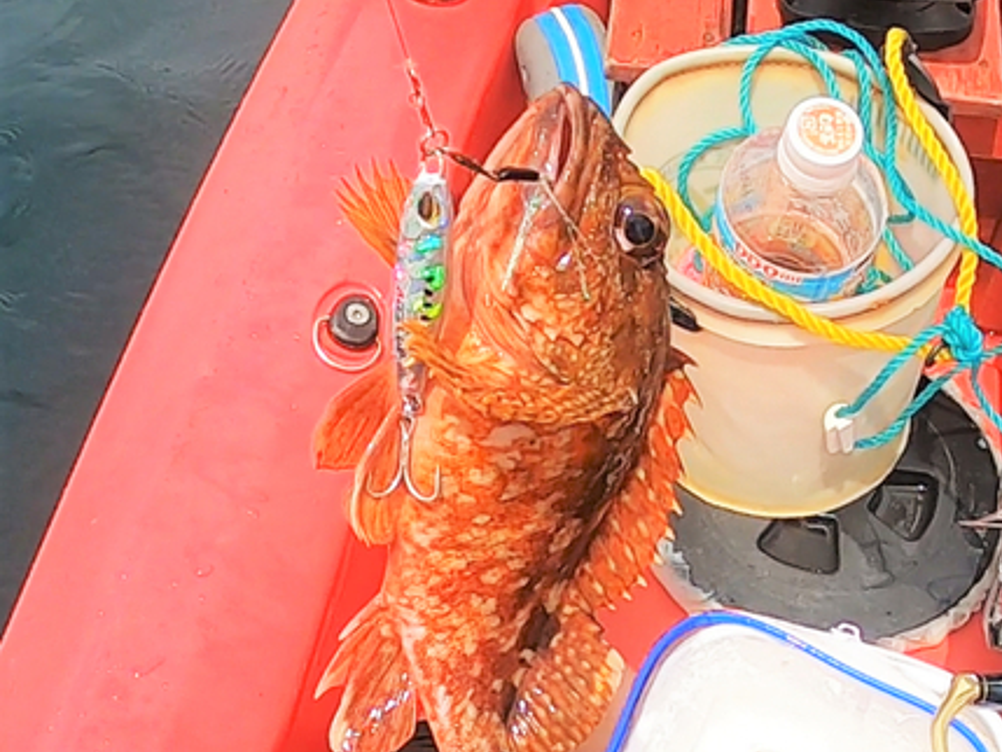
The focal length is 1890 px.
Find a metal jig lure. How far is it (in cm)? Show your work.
Pixel: (419, 304)
Edge pixels: (409, 493), (430, 157)
Size in the image = sqrt((430 - 409)**2 + (493 - 157)**2) = 337 px
Real size ~ 10.8 cm
Distance from the camera = focal length * real size / size in the image = 1890 * 10.8 / 337 = 60.6 cm
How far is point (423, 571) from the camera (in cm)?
67.6
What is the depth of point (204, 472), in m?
0.801
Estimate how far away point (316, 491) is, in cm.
80.4
